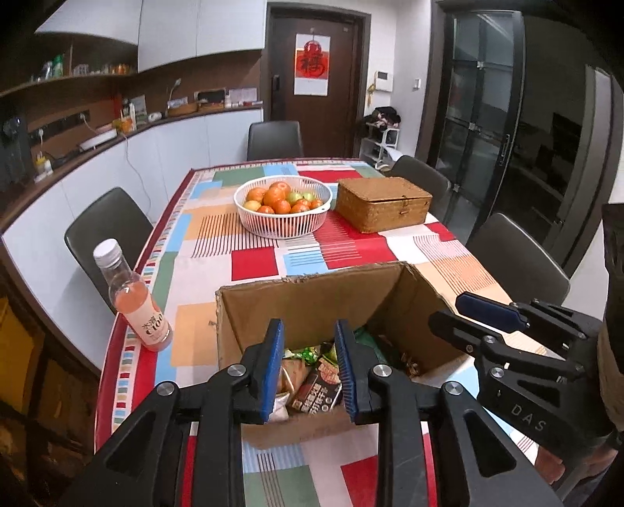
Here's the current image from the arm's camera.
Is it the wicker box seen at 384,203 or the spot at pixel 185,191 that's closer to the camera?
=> The wicker box seen at 384,203
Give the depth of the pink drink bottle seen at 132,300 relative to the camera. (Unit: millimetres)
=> 258 mm
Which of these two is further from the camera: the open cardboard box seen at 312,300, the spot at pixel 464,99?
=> The spot at pixel 464,99
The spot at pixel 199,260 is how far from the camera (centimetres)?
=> 48.9 cm
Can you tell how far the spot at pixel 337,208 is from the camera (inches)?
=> 26.8 in
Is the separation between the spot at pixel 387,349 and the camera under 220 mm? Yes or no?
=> No
